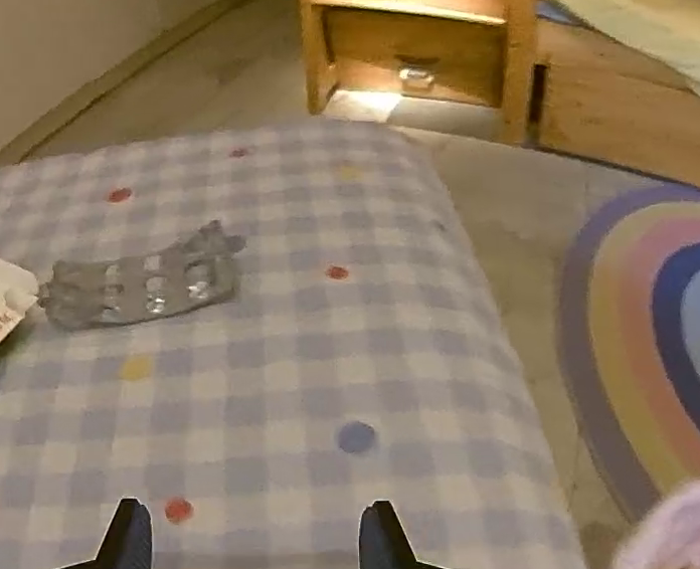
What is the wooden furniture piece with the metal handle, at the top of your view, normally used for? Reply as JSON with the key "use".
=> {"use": "storing things"}
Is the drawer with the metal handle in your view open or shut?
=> The drawer is shut.
Which is nearest the camera out of the checked cloth @ <296, 368> and the point at <476, 513>?
=> The point at <476, 513>.
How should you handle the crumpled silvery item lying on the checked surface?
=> Grip gently by its edge
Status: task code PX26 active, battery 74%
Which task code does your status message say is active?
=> The active task code is PX26.
